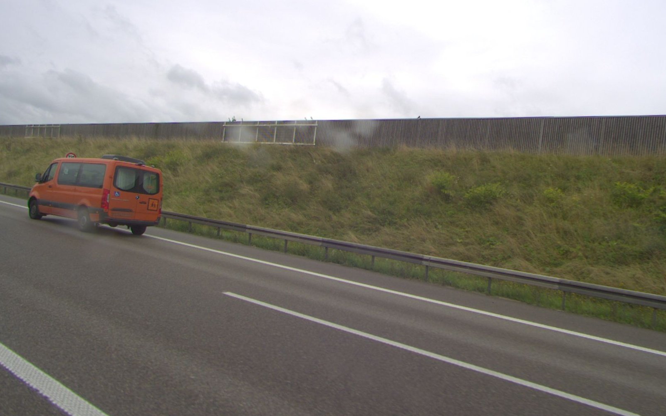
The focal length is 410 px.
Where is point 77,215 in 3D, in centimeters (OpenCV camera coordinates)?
(-834, 25, 1405)

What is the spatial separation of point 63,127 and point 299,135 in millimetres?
40099

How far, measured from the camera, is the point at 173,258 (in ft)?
33.7

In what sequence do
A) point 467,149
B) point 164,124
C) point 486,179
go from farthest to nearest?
1. point 164,124
2. point 467,149
3. point 486,179

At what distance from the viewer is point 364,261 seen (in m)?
14.3

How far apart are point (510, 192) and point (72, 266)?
17.2 metres

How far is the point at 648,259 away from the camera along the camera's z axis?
1328 cm

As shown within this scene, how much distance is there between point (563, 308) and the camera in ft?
34.8

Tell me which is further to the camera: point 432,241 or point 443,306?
point 432,241

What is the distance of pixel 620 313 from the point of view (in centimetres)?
991

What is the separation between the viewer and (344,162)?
25.7 meters

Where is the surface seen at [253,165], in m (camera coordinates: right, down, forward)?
(-5.62, -2.86, 29.67)

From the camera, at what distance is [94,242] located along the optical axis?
38.0 feet

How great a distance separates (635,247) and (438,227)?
736 centimetres

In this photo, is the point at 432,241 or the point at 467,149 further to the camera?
the point at 467,149

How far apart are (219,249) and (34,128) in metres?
61.7

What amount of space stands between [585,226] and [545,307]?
6967 mm

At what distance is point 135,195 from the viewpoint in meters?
12.8

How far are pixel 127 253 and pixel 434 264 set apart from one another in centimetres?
855

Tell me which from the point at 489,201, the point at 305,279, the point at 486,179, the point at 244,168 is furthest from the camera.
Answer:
the point at 244,168

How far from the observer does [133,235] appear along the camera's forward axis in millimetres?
14794

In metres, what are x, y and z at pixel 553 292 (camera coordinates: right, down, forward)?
(7.41, 2.71, 13.23)

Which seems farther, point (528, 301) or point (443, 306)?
point (528, 301)
